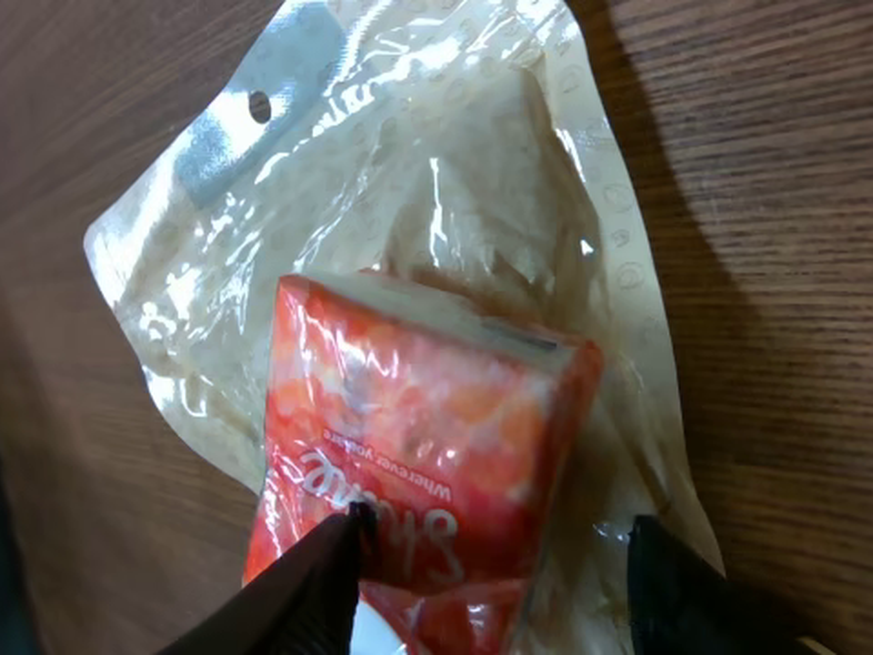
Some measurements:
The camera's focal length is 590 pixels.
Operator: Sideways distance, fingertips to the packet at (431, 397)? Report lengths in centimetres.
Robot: 0.9 to the left
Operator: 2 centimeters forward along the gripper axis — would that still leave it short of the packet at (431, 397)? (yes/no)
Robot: No.
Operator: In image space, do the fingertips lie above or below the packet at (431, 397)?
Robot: Below.
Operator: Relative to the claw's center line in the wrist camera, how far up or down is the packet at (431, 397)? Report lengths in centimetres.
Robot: 2.2 up
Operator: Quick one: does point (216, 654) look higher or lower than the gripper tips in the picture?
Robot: Lower.
